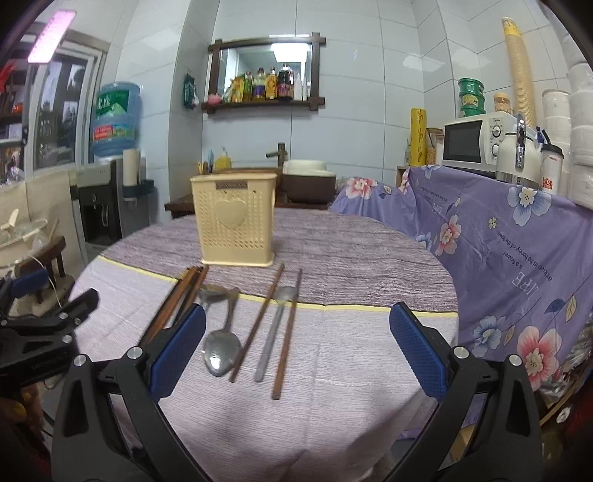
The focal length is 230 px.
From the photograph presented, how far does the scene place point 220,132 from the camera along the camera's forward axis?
1307mm

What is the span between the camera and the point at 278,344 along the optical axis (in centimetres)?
22.1

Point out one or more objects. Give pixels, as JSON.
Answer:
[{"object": "purple floral cloth", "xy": [519, 260]}]

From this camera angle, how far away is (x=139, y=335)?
0.668ft

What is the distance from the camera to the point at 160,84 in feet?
2.757

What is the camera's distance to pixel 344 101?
1221mm

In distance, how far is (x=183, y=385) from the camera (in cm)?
15.6

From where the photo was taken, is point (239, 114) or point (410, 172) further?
point (239, 114)

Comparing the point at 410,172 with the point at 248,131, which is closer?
the point at 410,172

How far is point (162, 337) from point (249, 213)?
302 mm

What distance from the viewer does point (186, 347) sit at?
0.081 meters

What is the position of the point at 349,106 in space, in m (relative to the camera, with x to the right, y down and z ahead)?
(0.328, -0.830, 1.231)

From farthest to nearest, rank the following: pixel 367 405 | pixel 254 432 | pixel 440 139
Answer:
pixel 440 139 > pixel 367 405 > pixel 254 432

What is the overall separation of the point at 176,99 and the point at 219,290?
45.60 inches

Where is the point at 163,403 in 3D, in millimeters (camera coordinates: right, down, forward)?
(-115, 141, 131)

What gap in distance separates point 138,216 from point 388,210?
48.05 inches

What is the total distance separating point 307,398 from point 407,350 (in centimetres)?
11.9

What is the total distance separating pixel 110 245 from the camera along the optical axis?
0.851 metres
